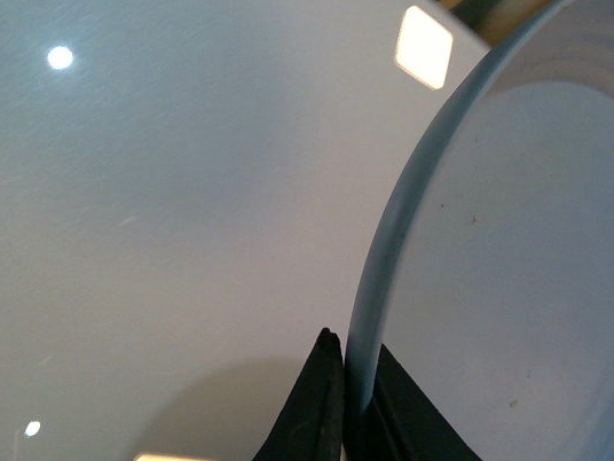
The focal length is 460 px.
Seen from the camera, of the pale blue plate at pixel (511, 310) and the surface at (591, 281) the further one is the surface at (591, 281).
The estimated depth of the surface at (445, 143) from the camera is 0.08 m.
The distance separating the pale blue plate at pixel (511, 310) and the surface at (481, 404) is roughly 0.03 m.
